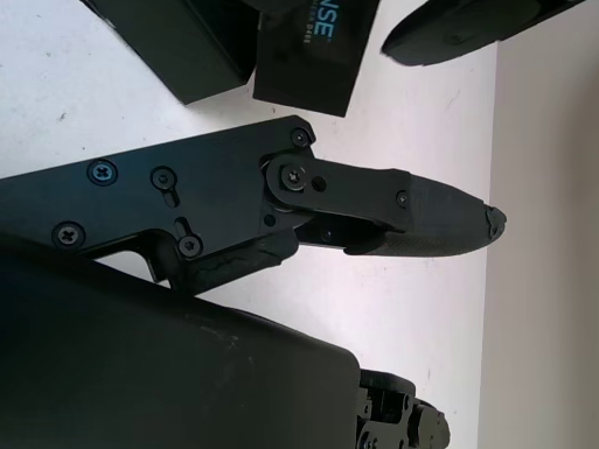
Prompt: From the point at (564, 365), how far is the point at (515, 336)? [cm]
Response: 8.3 cm

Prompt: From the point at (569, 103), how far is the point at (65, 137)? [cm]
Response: 90.8 cm

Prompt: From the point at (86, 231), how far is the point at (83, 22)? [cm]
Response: 13.7 cm

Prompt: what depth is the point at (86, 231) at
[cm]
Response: 7.1 cm

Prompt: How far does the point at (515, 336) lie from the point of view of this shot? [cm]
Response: 72.9 cm

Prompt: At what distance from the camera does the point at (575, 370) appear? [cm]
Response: 65.9 cm

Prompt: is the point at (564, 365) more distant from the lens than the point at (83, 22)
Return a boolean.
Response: true

